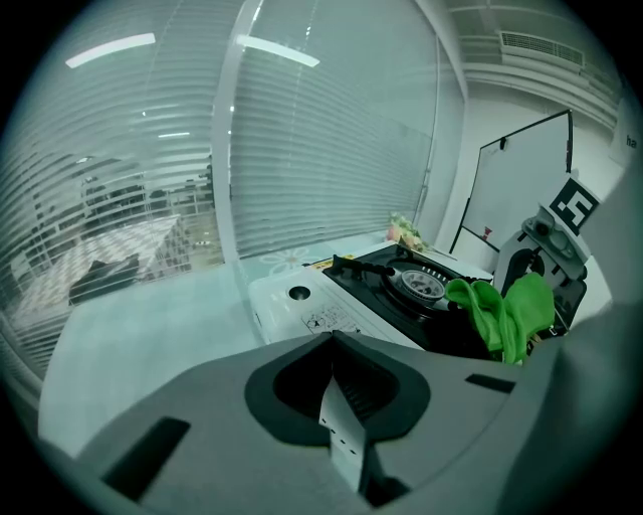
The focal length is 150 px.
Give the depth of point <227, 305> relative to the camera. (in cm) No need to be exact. Approx. 22 centimeters
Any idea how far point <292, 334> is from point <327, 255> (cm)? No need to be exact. Approx. 31 centimeters
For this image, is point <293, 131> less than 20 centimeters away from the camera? No
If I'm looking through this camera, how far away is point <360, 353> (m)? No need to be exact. Approx. 0.07 meters
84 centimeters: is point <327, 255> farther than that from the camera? No
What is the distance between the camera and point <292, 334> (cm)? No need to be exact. Approx. 11 centimeters
